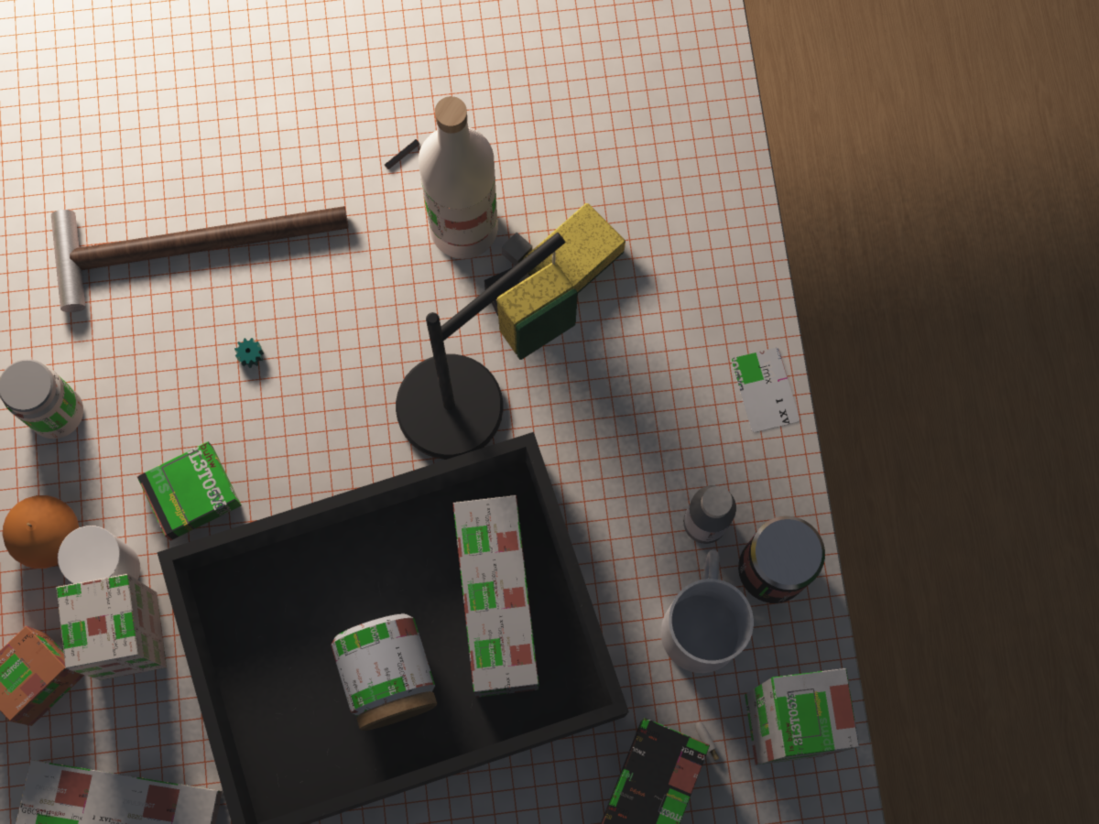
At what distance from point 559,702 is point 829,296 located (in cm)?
104.7

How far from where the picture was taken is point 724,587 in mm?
1624

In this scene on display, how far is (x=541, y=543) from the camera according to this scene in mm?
1718

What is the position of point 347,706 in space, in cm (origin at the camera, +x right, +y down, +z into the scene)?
(-20.8, 30.3, 167.4)

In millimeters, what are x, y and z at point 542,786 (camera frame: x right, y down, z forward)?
(-7, 382, 1659)

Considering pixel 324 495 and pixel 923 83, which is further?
pixel 923 83

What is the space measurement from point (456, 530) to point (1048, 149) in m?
1.38

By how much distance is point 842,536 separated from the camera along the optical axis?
2.42 meters

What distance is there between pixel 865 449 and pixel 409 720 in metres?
1.03

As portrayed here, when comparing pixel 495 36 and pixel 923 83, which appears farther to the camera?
pixel 923 83

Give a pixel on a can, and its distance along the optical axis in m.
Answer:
(781,559), 1.608 m

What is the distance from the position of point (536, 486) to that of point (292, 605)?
0.28 meters

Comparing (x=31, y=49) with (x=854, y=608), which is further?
(x=854, y=608)

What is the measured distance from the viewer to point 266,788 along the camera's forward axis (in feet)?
5.42

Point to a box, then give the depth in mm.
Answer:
(32, 676), 1608 mm

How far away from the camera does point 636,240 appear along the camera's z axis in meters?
1.81

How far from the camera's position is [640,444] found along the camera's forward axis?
1749mm

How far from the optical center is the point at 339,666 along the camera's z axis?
5.331 feet

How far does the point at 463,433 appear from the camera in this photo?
1735 mm
